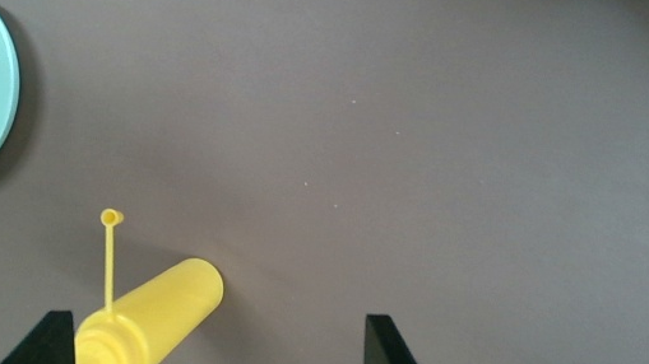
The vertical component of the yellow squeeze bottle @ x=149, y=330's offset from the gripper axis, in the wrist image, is 6.0 cm down.
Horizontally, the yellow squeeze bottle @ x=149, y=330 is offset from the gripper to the left.
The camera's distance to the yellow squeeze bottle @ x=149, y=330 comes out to 28.4 cm.
